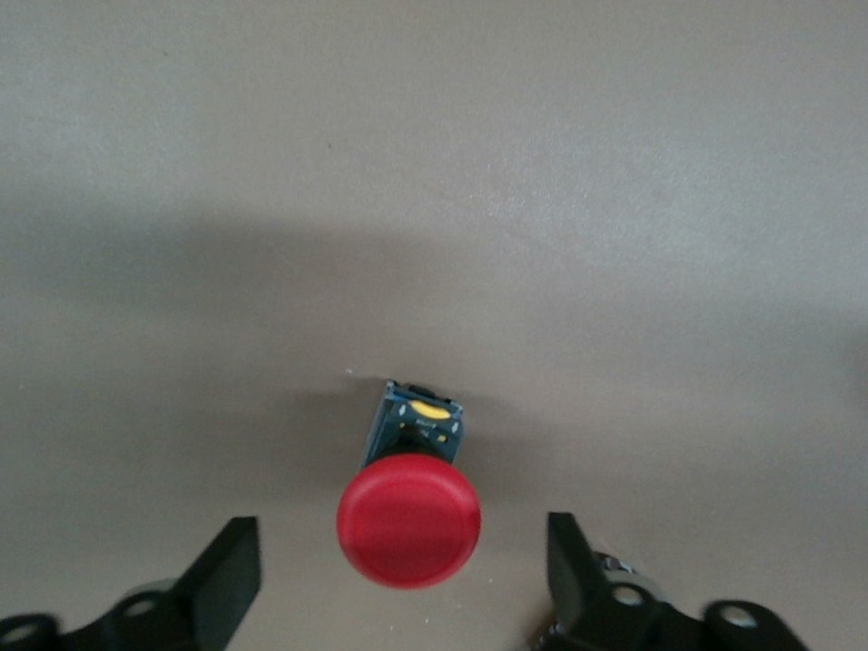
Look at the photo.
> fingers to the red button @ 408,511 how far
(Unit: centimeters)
3.1
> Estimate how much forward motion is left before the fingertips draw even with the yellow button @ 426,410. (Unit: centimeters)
1.1
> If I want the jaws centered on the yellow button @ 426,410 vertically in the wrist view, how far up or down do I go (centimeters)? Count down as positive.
-3.6
